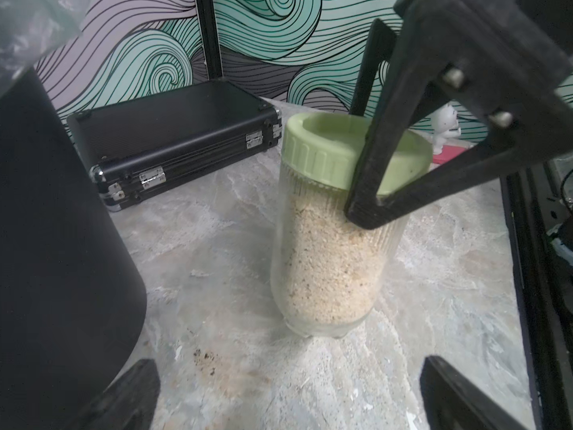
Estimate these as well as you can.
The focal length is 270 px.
The camera is separated from the spot at 254,6 by 62.6 cm.
Of the spot at 520,207 and the spot at 186,41, the more distant from the viewpoint is the spot at 186,41.
The spot at 373,169 and the spot at 499,314 differ in depth, and the closer of them is the spot at 373,169.
Comparing how far the spot at 358,182 and the spot at 189,291 are from the camera, the nearer is the spot at 358,182.
